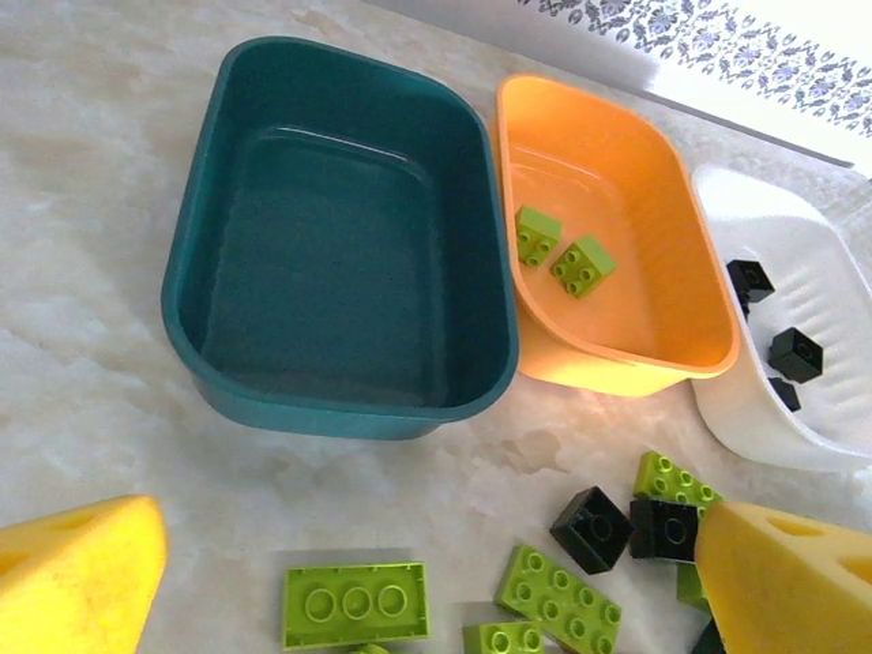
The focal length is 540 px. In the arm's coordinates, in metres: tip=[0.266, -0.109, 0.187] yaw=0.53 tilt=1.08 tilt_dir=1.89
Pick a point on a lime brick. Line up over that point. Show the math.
Lime brick: pixel (352, 605)
Where the gripper would land: (281, 617)
Error right in the picture ≈ 0.030 m
Error up in the picture ≈ 0.006 m
Picture right, in the arm's axes = (cos(yaw), sin(yaw)) = (cos(0.53), sin(0.53)) = (0.863, 0.506)
Picture up, in the arm's axes = (-sin(yaw), cos(yaw)) = (-0.506, 0.863)
Move = error right × picture right + error up × picture up = 0.030 × (0.863, 0.506) + 0.006 × (-0.506, 0.863) = (0.023, 0.020) m
Goal = tip + move = (0.266, -0.109) + (0.023, 0.020) = (0.289, -0.089) m
Distance to move = √(0.023² + 0.020²) = 0.030 m
Already lined up (within 0.02 m)? 0.030 ≥ 0.02, so no
